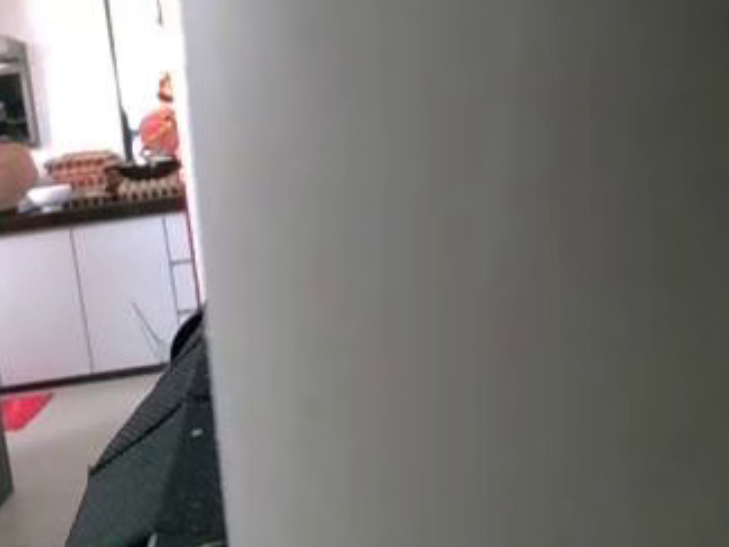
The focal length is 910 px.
Q: As seen in the photo, which lies farther from the camera: the spot at pixel <86, 523> or the spot at pixel <564, 184>?
A: the spot at pixel <86, 523>
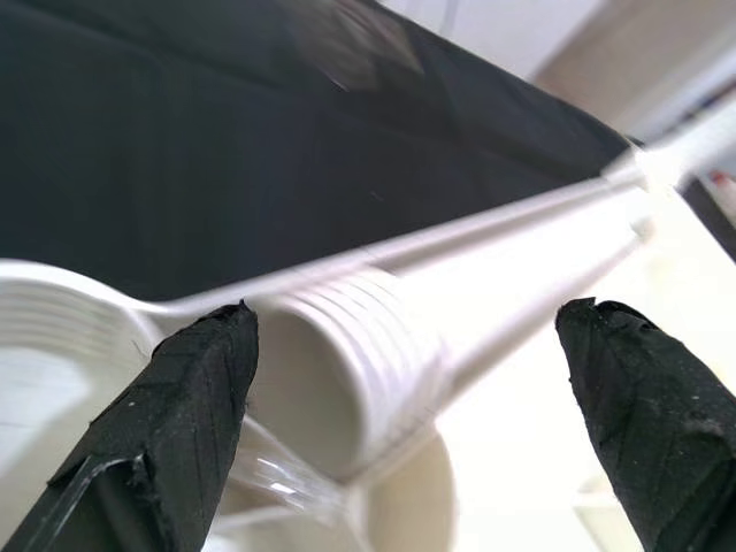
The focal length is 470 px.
Q: As seen in the photo, which lies farther from the camera: the spot at pixel <679, 400> or the spot at pixel <47, 281>?
A: the spot at pixel <47, 281>
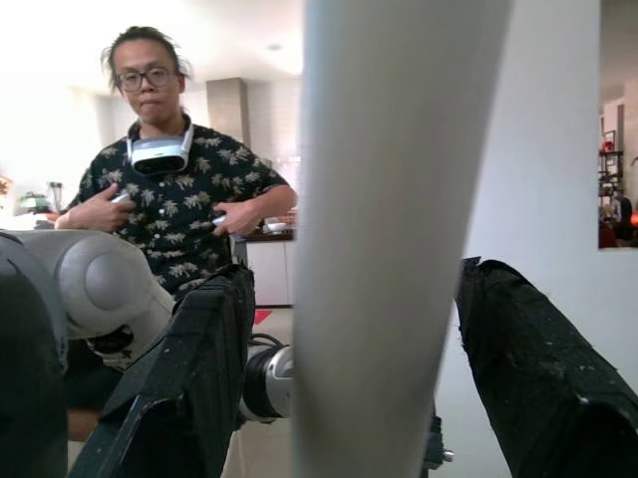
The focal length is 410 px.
Q: As seen in the photo, which lies farther from the camera: the leg near <395, 239> or the person near <168, 188>?
A: the person
